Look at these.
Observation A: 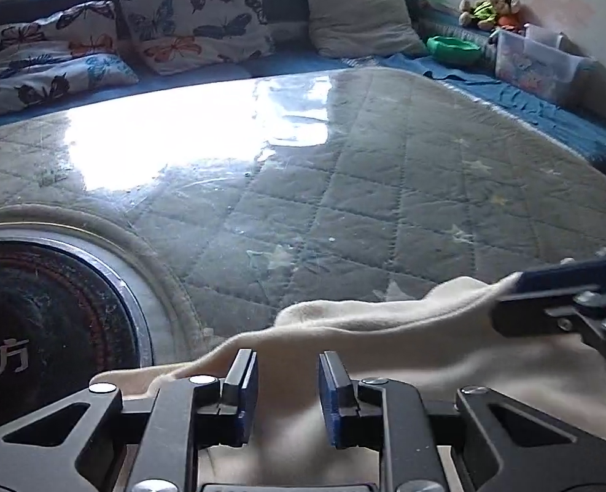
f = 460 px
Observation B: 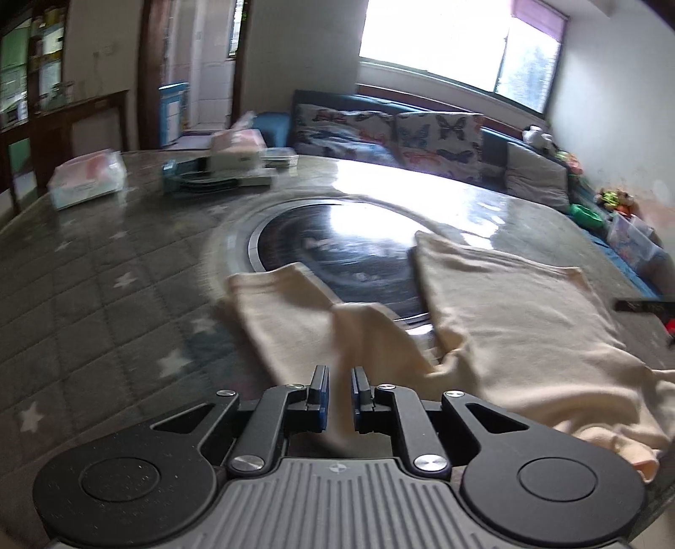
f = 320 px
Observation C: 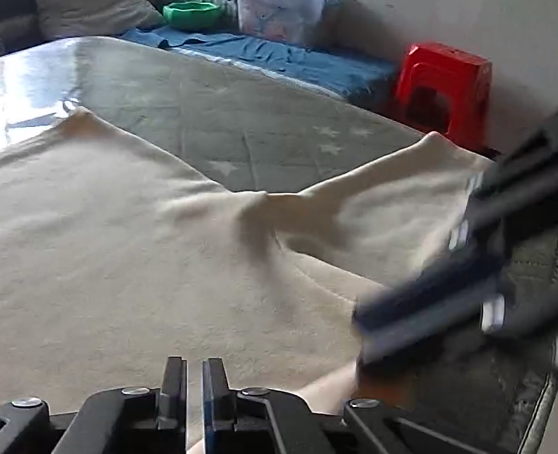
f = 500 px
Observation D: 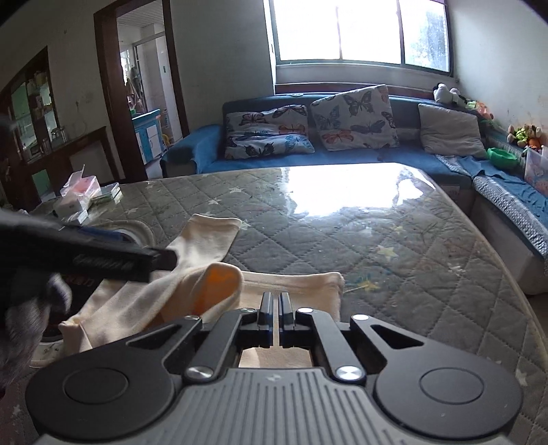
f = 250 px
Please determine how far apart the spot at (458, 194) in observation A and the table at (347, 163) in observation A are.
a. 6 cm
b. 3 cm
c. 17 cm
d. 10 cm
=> d
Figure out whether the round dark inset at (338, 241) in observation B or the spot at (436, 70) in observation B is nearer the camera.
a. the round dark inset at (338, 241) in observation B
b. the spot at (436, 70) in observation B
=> a
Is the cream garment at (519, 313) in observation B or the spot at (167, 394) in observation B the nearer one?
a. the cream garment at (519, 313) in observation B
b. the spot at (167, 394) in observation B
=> b
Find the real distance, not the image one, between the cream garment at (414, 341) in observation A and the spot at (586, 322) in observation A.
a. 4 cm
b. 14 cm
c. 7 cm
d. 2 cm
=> c
